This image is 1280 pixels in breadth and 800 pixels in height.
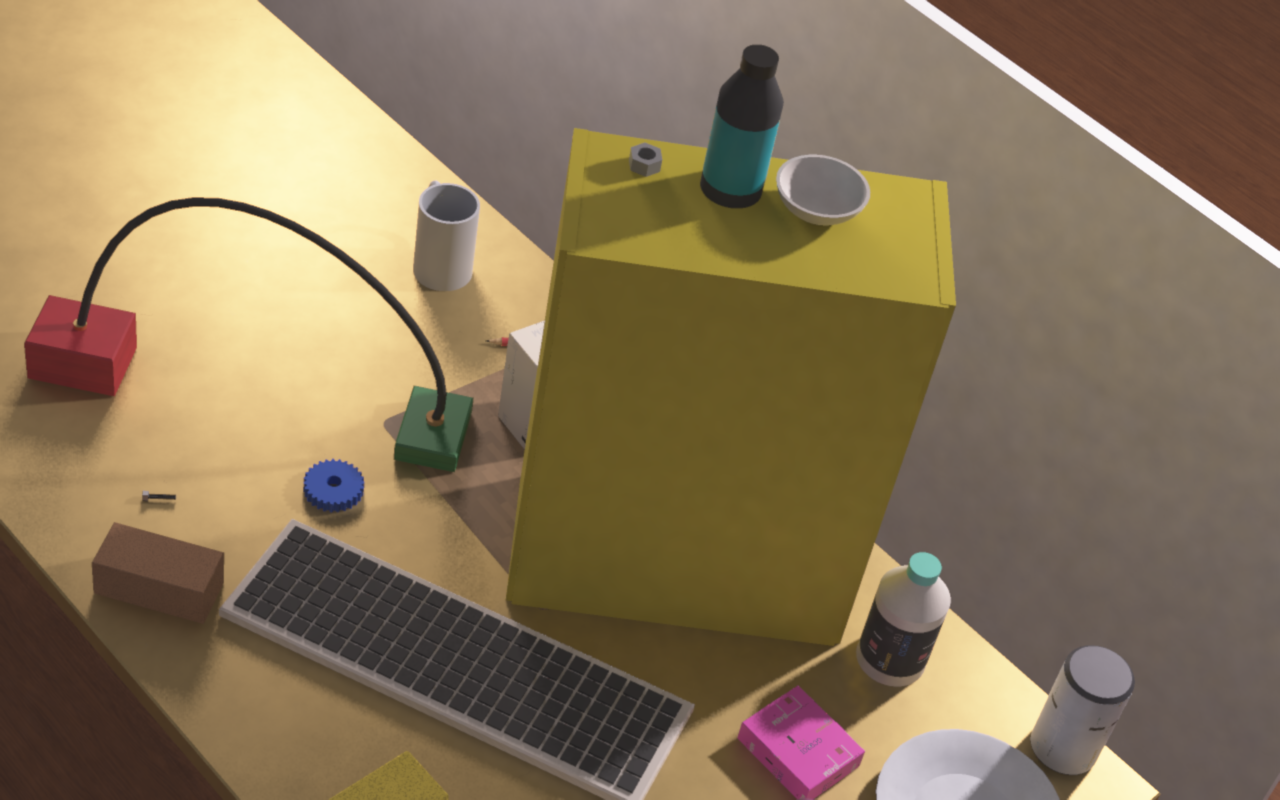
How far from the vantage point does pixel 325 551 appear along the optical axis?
6.742 ft

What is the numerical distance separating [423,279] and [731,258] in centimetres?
66.5

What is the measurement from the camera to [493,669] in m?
1.990

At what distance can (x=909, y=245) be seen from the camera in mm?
1805

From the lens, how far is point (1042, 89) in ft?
7.370

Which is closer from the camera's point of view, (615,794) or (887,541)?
(615,794)

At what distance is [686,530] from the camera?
1.974 m

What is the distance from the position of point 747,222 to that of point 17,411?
811 millimetres

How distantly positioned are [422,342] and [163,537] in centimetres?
31.0

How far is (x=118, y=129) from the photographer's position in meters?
2.461

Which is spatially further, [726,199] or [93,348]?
[93,348]

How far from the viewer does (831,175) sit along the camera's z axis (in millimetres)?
1834

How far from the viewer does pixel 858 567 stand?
1.999m

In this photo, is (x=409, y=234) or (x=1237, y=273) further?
(x=409, y=234)

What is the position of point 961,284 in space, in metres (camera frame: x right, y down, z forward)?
(0.368, -0.132, 2.446)

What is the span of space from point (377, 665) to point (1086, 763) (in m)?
0.668

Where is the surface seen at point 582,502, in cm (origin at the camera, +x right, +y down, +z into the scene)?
(-5.3, 9.4, 195.3)
